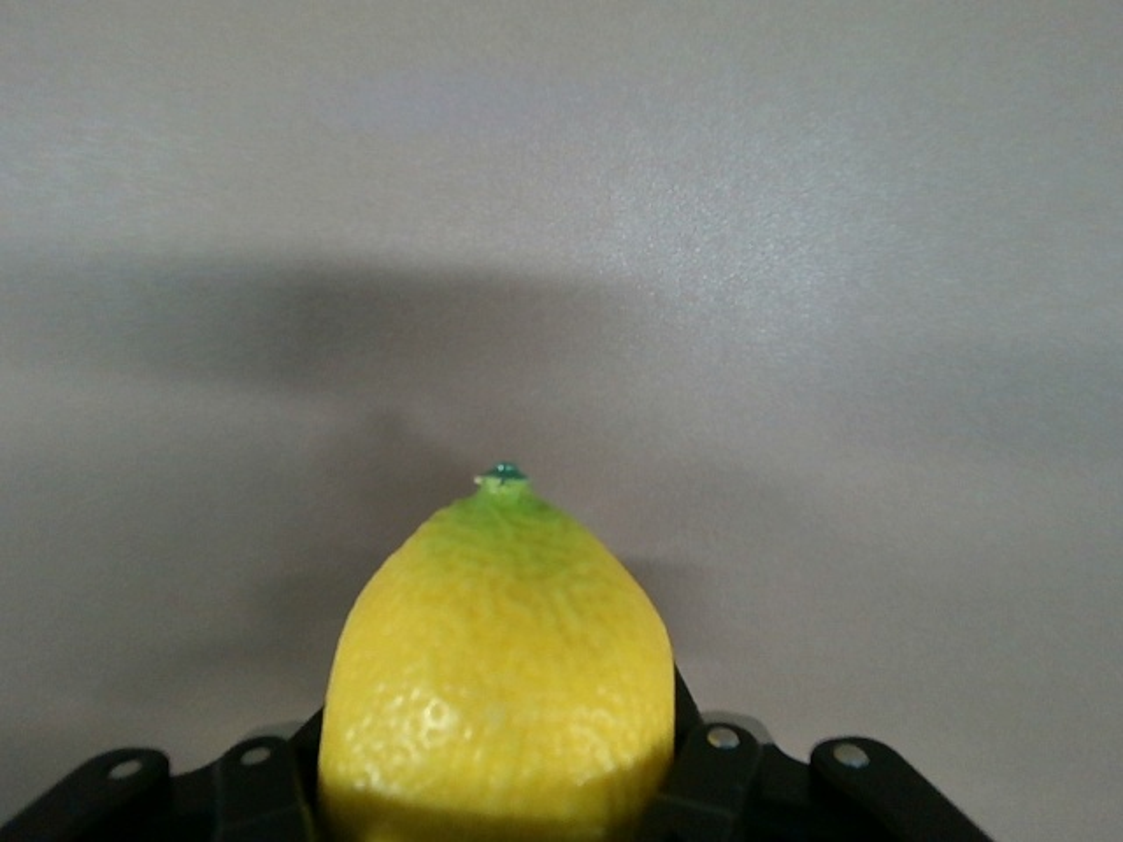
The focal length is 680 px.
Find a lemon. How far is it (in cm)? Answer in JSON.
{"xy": [500, 700], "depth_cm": 9.5}
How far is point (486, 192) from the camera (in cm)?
17.1
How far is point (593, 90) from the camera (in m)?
0.166
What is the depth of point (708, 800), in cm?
9.2
